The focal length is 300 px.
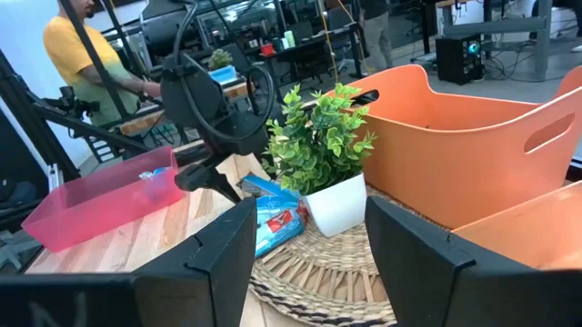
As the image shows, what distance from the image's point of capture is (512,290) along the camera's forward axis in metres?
0.047

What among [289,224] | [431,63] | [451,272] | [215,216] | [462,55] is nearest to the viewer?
[451,272]

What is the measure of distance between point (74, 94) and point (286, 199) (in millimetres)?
1878

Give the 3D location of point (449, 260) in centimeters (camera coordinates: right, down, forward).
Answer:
(3.4, 2.1, 6.3)

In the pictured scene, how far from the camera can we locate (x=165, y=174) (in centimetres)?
53.2

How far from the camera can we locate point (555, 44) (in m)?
2.781

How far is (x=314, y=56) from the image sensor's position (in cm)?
434.4

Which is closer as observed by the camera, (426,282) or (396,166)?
(426,282)

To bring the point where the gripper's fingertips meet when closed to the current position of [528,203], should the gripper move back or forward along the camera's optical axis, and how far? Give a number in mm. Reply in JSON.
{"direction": "forward", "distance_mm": 82}

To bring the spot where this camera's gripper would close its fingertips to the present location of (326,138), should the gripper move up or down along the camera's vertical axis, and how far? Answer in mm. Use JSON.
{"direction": "up", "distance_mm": 40}

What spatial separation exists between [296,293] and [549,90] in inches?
123.94

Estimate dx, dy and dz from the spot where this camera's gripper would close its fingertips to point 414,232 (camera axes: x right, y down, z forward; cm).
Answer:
(2.1, 0.0, -3.4)

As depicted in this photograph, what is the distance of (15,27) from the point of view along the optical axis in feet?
10.374

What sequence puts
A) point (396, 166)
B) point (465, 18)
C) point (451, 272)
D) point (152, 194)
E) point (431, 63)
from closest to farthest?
point (451, 272), point (396, 166), point (152, 194), point (465, 18), point (431, 63)

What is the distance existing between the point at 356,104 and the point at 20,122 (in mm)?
681

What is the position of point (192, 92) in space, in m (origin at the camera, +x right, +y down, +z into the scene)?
(-0.104, -0.075, 0.316)

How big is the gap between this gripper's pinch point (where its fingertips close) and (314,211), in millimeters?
209

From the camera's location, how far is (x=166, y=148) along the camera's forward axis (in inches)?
26.79

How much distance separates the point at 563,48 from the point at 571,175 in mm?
3492

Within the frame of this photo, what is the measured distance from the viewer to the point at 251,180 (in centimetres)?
46.3

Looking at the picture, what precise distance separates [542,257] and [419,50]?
5.287 metres

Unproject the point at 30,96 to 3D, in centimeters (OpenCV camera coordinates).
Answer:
(-53.8, -13.6, 60.8)

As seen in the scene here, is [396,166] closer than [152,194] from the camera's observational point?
Yes

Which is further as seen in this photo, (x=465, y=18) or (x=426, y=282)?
(x=465, y=18)

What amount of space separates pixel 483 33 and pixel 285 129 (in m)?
3.537

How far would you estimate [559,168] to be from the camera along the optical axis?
28.2 cm

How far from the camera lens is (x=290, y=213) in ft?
1.199
